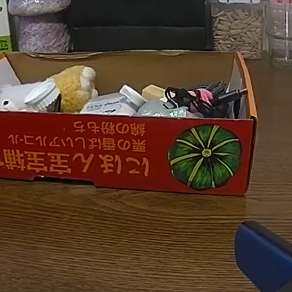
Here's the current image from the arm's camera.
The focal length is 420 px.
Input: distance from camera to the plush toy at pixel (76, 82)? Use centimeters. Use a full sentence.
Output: From the look of it, the plush toy at pixel (76, 82) is 46.9cm from the camera.
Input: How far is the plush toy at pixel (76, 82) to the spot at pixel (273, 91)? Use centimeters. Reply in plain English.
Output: Straight-line distance, the plush toy at pixel (76, 82) to the spot at pixel (273, 91): 29.7cm.
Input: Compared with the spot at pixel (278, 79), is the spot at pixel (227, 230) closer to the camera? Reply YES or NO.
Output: YES
